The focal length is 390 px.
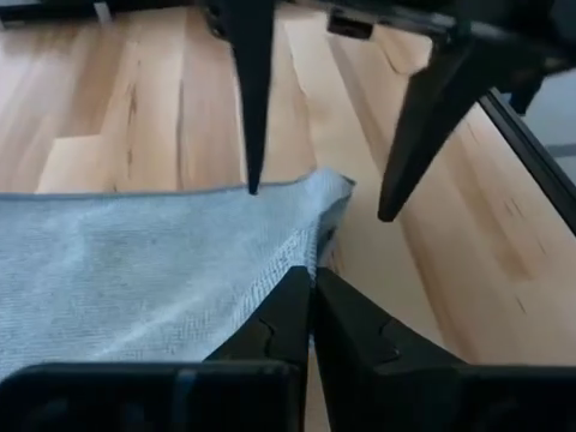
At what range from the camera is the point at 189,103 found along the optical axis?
0.305 meters

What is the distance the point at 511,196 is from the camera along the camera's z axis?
0.780ft

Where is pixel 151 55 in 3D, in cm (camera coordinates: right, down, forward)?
(-12.4, -14.6, 35.1)

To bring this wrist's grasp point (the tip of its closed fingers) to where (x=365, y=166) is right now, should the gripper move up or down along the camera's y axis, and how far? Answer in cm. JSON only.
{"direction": "up", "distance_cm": 5.3}

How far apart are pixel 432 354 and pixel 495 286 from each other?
16.3 cm

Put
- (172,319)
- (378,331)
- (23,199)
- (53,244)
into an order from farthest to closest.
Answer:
1. (23,199)
2. (53,244)
3. (172,319)
4. (378,331)

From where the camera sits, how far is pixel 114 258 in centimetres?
21.4

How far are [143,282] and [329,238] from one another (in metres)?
0.104

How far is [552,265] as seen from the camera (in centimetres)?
20.7

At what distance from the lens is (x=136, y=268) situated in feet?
0.686

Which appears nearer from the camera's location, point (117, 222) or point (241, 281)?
point (241, 281)

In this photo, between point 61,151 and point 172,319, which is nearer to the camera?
point 172,319

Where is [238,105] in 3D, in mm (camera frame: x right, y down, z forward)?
(-39, -86, 302)

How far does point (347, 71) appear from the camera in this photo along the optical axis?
32.9cm

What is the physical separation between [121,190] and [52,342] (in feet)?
0.330

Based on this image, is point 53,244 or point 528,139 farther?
point 528,139

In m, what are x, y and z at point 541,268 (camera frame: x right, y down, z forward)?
(0.134, 0.028, 0.206)

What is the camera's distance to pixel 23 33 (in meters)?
0.385

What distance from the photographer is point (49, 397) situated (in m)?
0.033

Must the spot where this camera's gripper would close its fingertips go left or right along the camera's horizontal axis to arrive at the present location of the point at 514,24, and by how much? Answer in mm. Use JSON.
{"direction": "right", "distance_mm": 72}

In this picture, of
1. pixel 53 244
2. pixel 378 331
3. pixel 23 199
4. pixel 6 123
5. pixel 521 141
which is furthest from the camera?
pixel 6 123

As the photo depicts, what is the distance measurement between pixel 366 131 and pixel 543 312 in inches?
6.13

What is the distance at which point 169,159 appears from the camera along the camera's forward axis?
10.42 inches

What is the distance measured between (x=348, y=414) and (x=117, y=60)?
0.368 meters

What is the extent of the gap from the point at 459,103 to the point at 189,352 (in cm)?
15.3

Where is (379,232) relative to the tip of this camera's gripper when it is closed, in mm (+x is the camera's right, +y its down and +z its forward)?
(44, -11, 113)

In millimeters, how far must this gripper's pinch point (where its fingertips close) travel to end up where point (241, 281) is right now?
97
